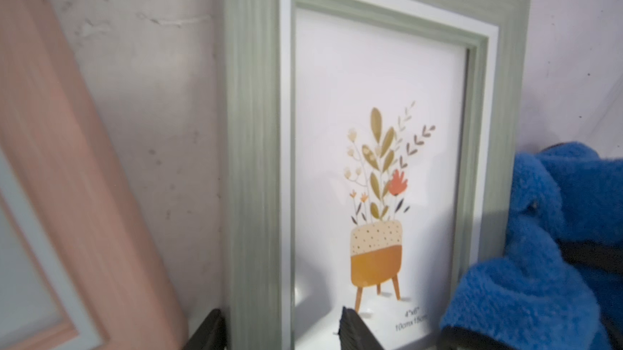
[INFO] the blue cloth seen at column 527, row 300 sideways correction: right 97 mm
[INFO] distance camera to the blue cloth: 98 mm
